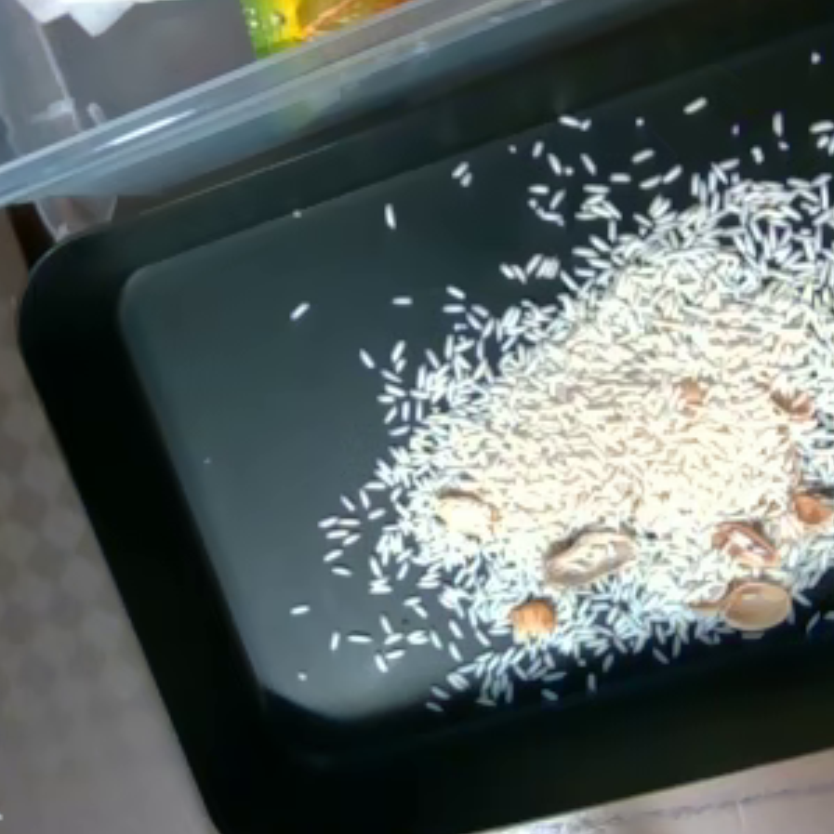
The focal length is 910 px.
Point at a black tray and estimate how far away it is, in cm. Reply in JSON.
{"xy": [338, 779], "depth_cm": 28.6}
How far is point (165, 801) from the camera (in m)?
0.298
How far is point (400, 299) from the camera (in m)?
0.263
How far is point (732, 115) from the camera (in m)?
0.245
